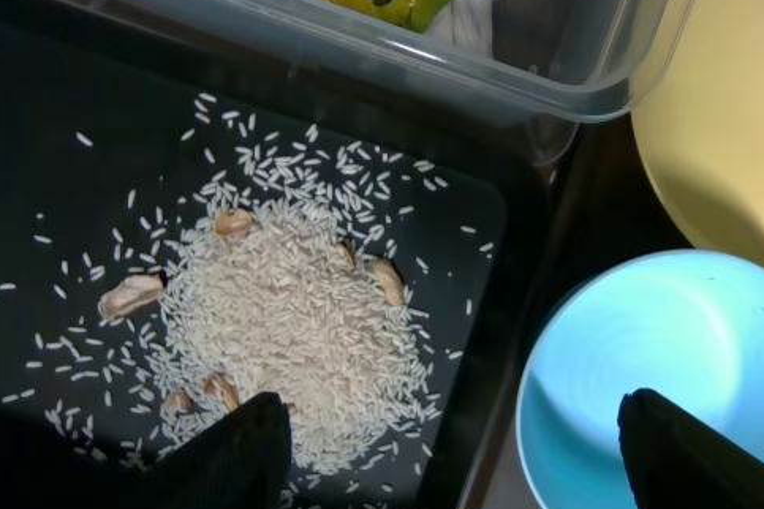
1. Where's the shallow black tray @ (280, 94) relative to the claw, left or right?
The shallow black tray @ (280, 94)? left.
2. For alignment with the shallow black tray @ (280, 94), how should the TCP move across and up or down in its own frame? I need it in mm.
Move the gripper 70 millimetres to the left and 32 millimetres up.
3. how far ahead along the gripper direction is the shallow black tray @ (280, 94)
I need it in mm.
About 146 millimetres along the axis.
